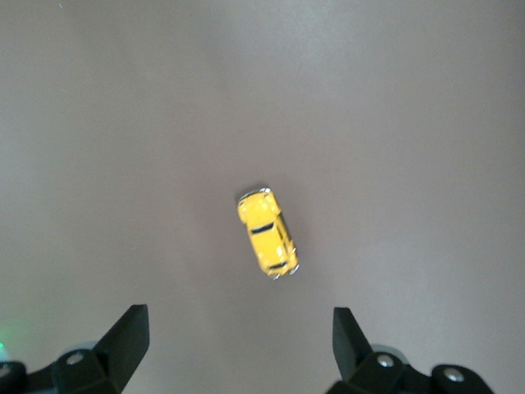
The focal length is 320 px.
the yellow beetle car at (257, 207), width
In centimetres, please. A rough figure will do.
4
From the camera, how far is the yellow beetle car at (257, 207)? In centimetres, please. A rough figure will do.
37
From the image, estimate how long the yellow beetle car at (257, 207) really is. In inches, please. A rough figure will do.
4
